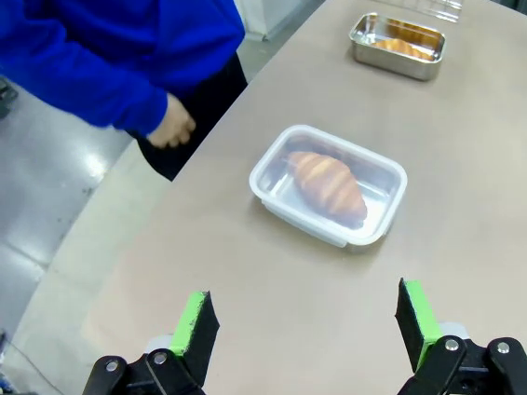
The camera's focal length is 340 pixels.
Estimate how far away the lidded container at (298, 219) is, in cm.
46.3
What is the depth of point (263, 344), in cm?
39.2
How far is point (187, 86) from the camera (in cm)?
57.2
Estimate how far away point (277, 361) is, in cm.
38.0
